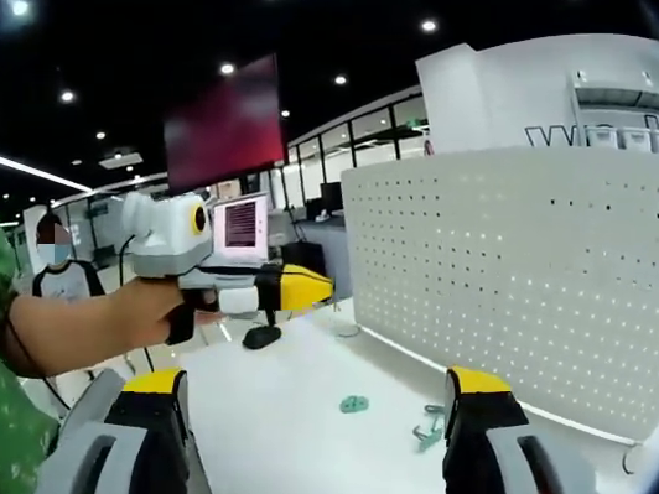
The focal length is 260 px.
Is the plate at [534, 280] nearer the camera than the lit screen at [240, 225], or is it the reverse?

the plate

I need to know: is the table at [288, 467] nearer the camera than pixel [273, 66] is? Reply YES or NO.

YES

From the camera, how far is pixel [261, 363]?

approximately 50.7 centimeters

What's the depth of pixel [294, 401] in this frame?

approximately 38.9 centimeters

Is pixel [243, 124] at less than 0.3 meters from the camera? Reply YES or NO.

NO

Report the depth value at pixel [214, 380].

approximately 44.6 centimeters

